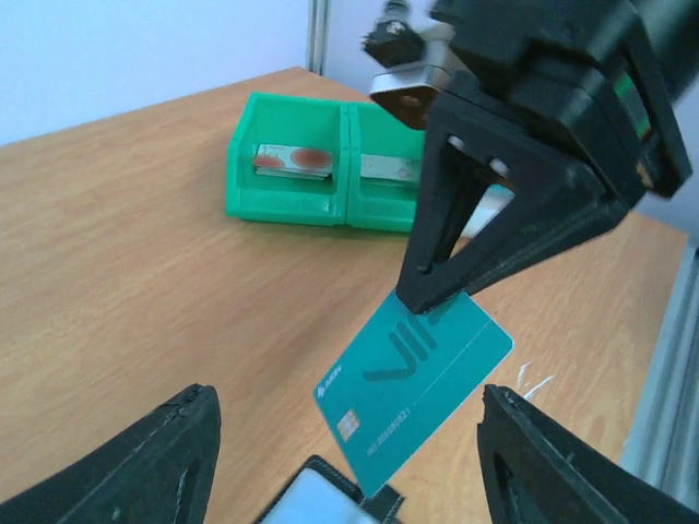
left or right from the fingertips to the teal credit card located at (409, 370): Right.
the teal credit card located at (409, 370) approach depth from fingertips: 6.0 centimetres.
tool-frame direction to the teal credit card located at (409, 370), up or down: Down.
